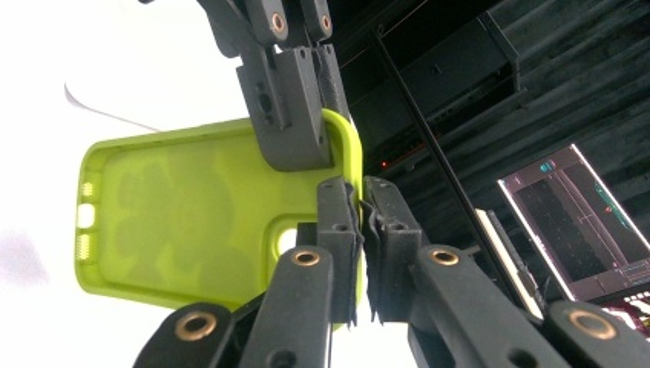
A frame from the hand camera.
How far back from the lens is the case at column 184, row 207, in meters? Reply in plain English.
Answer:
The depth of the case at column 184, row 207 is 0.143 m.
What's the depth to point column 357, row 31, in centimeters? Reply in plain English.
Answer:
Looking through the camera, point column 357, row 31 is about 136.9 cm away.
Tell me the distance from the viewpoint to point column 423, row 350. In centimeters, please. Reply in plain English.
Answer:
From the viewpoint of this photo, point column 423, row 350 is 6.4 cm away.
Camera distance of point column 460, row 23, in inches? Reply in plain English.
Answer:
Point column 460, row 23 has a depth from the camera of 55.8 in.
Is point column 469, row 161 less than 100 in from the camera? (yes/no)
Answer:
Yes.
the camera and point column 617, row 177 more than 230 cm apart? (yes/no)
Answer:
No.
